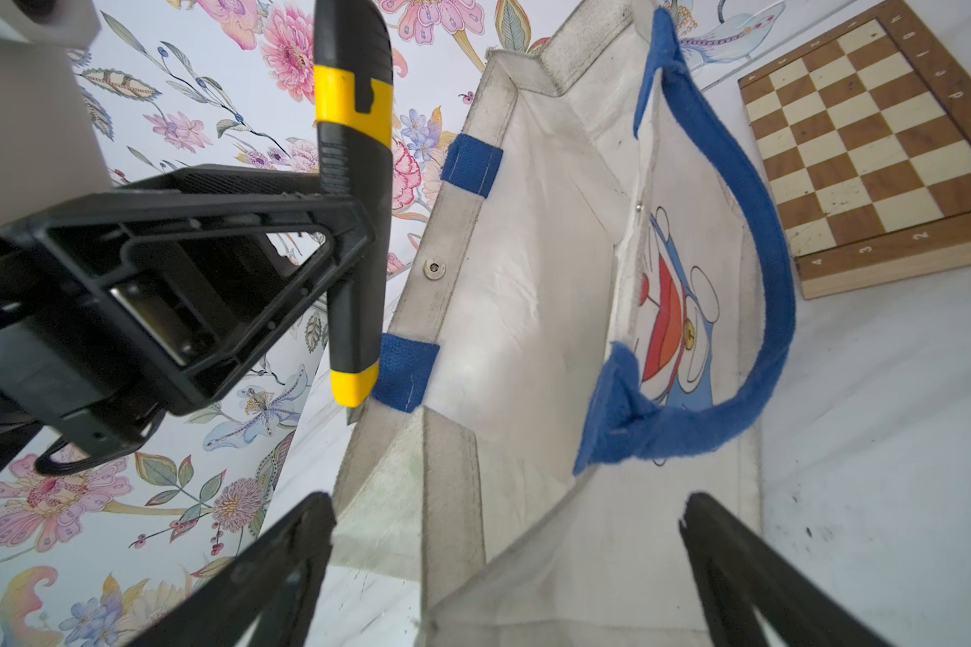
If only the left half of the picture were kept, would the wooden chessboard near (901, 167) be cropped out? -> yes
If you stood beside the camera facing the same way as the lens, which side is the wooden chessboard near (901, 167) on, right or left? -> right
